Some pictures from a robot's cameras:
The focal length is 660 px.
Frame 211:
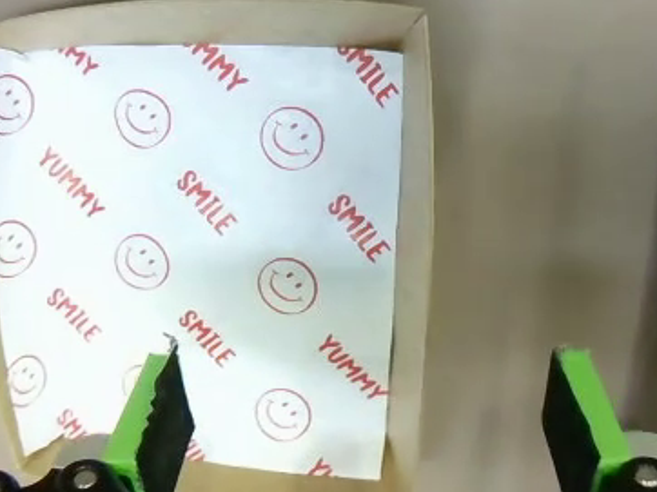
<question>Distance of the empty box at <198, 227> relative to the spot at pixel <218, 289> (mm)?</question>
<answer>20</answer>
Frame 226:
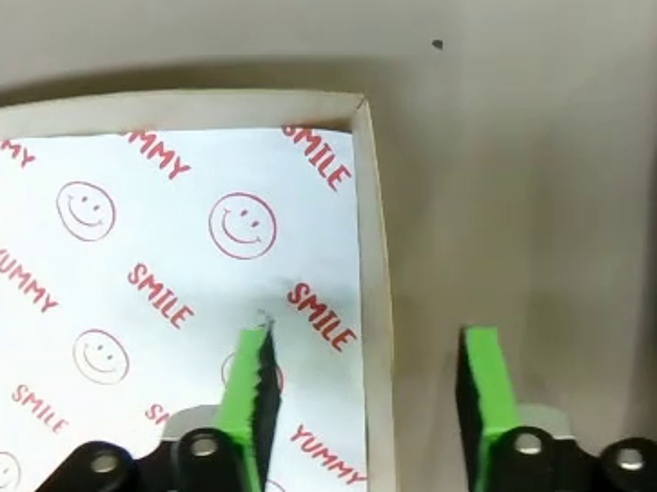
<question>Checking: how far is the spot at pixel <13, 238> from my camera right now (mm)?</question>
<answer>181</answer>
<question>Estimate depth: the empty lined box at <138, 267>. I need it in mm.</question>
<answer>177</answer>
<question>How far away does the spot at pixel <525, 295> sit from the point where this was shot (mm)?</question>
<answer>163</answer>
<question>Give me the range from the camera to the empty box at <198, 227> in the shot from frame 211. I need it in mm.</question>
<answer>193</answer>
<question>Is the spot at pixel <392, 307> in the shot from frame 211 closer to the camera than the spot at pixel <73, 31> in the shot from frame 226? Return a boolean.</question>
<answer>False</answer>
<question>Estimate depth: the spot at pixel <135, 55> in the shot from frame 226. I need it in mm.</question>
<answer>159</answer>
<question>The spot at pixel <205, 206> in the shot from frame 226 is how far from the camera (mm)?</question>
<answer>169</answer>
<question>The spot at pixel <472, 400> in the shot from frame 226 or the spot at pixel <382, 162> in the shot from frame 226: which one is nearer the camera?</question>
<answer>spot at pixel <472, 400> in the shot from frame 226</answer>
